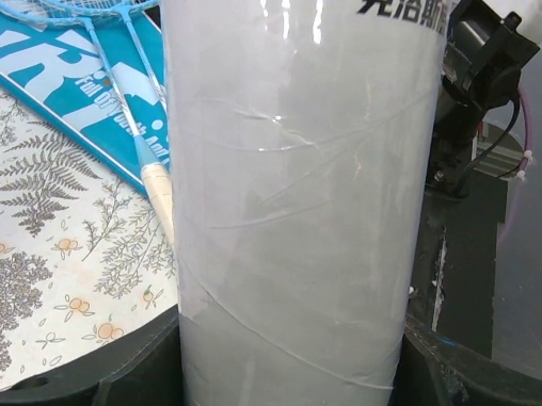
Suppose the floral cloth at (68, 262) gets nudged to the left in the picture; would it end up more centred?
No
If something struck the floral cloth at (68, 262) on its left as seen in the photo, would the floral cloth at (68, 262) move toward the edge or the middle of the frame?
The middle
